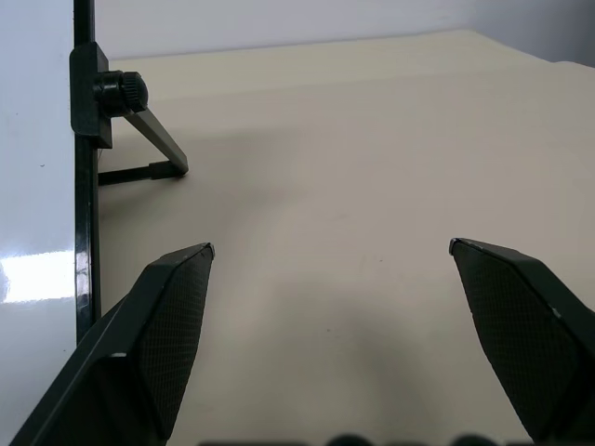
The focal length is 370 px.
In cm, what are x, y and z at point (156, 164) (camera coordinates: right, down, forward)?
(-8.6, -3.7, 23.1)

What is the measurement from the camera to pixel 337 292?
6.43 inches

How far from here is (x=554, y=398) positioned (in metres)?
0.064

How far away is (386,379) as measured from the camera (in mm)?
130

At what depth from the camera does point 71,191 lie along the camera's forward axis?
0.394 feet

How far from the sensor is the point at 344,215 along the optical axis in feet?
0.672

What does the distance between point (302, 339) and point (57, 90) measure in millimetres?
131

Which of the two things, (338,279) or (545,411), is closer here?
(545,411)

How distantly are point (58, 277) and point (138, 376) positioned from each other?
69 mm

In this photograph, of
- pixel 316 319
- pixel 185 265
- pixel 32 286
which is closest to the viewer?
pixel 185 265

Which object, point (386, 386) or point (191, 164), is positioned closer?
point (386, 386)

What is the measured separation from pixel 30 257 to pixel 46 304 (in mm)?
17

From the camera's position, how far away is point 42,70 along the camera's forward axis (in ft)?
0.438

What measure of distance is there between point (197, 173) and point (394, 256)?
13.5 centimetres

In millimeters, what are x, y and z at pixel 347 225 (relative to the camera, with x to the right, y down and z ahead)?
(29, 1, 198)

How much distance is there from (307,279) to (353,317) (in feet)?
0.096

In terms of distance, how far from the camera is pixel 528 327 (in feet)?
0.229

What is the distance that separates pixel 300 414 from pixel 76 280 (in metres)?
0.083

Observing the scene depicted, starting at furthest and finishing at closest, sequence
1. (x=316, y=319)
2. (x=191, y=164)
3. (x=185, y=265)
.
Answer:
(x=191, y=164) → (x=316, y=319) → (x=185, y=265)

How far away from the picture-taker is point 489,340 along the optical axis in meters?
0.084

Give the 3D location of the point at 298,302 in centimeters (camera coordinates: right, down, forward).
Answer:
(0.3, 3.5, 16.1)

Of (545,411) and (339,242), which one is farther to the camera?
(339,242)

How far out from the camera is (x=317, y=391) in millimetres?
129
